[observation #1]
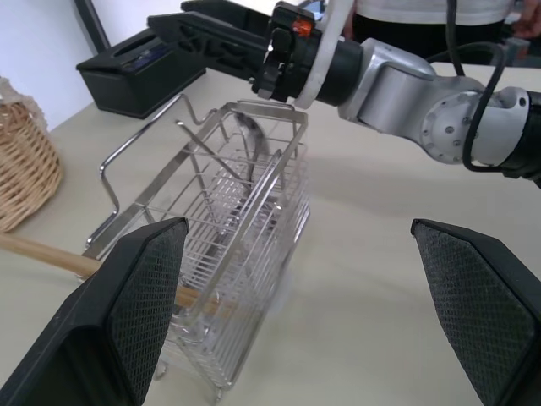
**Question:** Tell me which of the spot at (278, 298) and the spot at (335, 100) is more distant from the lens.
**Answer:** The spot at (278, 298)

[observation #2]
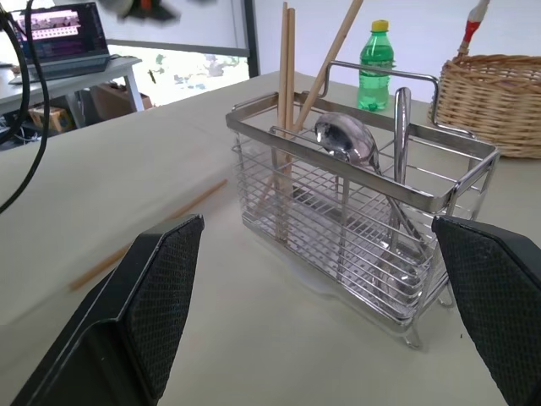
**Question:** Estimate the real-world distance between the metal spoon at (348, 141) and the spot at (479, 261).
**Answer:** 6.8 inches

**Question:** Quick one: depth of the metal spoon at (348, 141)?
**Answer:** 9.5 inches

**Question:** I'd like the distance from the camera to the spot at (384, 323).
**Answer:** 10.8 inches

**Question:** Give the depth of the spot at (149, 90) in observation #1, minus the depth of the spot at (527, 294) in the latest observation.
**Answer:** 20.9 inches

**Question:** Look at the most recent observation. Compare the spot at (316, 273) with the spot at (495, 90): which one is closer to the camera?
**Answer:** The spot at (316, 273)

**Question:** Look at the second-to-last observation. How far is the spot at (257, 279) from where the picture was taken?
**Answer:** 12.1 inches

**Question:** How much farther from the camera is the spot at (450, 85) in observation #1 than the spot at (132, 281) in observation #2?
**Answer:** 6.5 inches

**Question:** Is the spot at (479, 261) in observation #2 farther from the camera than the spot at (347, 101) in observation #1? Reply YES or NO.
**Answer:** NO

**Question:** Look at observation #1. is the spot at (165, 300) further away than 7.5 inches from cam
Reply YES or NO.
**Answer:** NO

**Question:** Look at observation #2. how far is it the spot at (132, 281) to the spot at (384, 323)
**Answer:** 10.2 inches

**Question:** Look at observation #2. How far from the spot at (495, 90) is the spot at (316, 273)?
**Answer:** 14.1 inches

